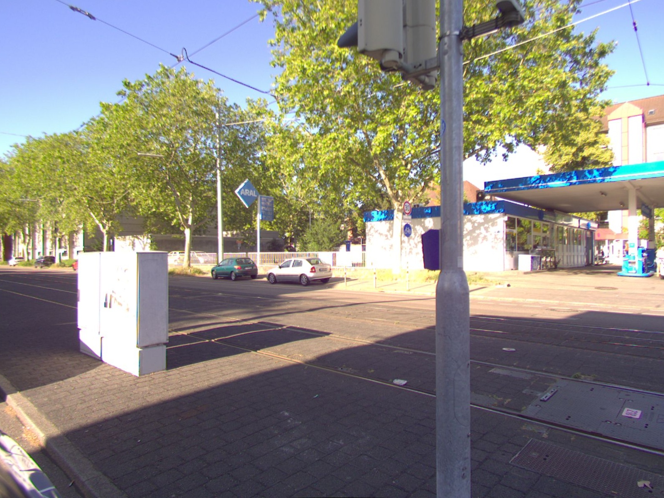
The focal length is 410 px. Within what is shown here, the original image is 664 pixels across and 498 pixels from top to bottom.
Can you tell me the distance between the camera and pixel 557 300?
527 inches

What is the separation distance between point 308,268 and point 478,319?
13234 mm

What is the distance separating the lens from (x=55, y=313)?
10369 mm

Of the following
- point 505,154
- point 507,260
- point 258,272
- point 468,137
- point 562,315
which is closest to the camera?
point 468,137

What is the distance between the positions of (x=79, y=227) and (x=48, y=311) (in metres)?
48.0

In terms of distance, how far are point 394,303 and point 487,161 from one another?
37.7 ft

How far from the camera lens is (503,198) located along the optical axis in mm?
24679

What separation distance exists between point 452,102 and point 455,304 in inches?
424

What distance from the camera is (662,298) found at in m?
12.9

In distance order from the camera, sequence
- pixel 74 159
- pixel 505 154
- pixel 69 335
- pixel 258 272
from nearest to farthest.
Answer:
pixel 69 335, pixel 505 154, pixel 258 272, pixel 74 159

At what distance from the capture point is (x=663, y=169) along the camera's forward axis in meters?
17.7

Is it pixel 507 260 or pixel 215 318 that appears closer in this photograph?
pixel 215 318

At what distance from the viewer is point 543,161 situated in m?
51.6

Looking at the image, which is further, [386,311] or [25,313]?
[25,313]

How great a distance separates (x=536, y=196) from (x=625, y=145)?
34.3 metres

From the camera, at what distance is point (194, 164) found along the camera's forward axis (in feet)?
104

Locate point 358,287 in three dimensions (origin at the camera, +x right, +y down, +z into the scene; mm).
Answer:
(1279, 1786, 19897)

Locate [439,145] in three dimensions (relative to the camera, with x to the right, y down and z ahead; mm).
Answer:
(490, -457, 1869)

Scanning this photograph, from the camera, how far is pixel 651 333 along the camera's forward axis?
6.69m

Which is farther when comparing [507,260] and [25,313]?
[507,260]

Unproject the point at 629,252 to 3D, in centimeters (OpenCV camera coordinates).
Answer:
(3374, 45, 4621)

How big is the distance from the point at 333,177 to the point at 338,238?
1172 centimetres

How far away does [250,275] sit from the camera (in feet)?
85.6
